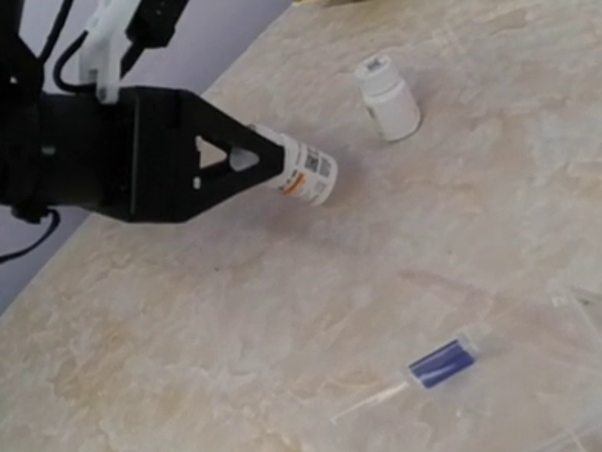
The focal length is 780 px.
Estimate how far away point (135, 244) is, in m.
0.616
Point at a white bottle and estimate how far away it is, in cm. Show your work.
Pixel: (389, 103)
Edges: (368, 58), (407, 135)
Apparent size = √((407 - 368)² + (135 - 58)²) = 86 px
True size ≈ 5.4 cm
Depth = focal length × true size / apparent size = 780 × 5.4 / 86 = 49.0 cm
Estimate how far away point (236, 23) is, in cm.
81.6
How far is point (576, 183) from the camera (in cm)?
38.5
